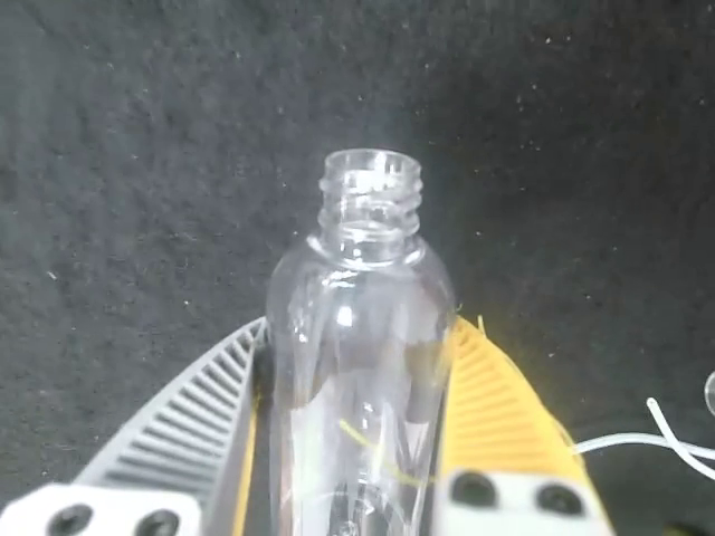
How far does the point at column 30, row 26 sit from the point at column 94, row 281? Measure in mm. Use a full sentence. A string stretched from the point at column 94, row 281 to the point at column 30, row 26 would measure 80mm.
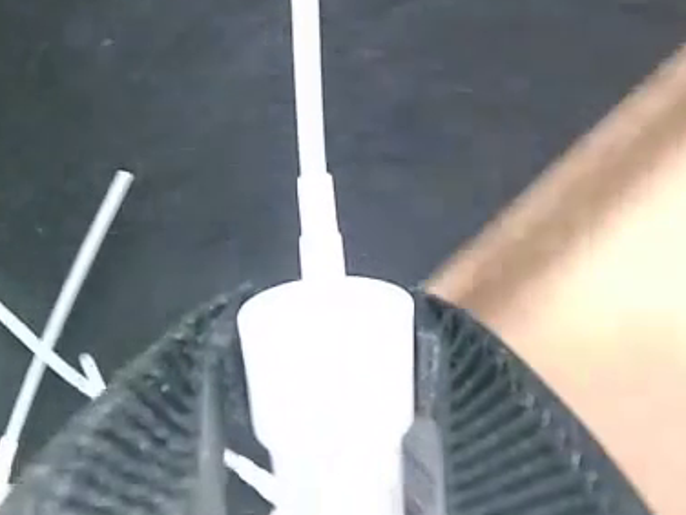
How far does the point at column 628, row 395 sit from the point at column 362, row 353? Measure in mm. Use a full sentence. A string stretched from the point at column 362, row 353 to the point at column 628, row 395 would measure 139mm.
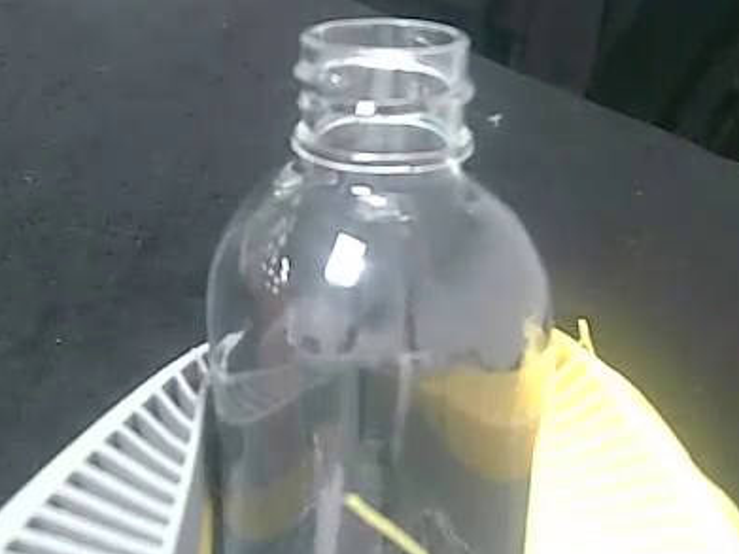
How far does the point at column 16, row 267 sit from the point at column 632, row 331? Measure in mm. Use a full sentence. A string stretched from the point at column 632, row 331 to the point at column 16, row 267 would measure 241mm.
